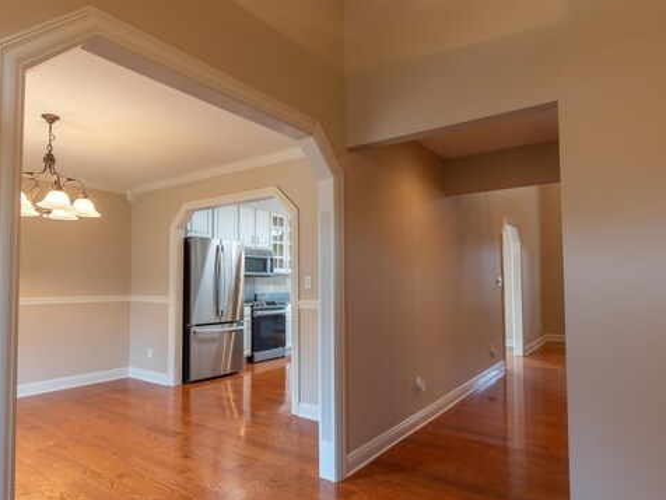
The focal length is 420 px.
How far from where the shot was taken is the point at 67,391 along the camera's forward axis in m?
4.43

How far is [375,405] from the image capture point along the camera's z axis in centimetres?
303

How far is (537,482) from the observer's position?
274cm

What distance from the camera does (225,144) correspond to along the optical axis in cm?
375

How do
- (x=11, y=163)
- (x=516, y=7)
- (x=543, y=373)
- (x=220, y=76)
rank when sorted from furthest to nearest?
(x=543, y=373)
(x=516, y=7)
(x=220, y=76)
(x=11, y=163)

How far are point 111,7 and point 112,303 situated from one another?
4.49 metres

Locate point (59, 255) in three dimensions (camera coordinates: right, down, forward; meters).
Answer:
(-3.20, 0.07, 4.58)

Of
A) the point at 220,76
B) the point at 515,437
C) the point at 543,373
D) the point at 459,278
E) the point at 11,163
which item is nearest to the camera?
the point at 11,163

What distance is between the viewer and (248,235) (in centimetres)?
642

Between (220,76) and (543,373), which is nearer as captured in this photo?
(220,76)

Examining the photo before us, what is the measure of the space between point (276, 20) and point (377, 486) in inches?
110

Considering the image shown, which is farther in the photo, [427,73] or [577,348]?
[427,73]

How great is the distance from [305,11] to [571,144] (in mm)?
1653

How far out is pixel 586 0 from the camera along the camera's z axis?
7.31 feet

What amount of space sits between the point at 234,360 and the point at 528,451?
3.57m

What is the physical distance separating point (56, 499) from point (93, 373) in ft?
9.63

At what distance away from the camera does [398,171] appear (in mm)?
3504

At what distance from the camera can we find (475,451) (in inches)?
126

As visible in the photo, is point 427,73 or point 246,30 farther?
point 427,73

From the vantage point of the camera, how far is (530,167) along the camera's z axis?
416 cm

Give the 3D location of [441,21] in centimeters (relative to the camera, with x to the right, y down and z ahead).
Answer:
(62, -135, 262)

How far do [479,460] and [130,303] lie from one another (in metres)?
4.42

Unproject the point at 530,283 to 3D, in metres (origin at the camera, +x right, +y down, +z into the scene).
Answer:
(3.58, 0.63, 8.14)
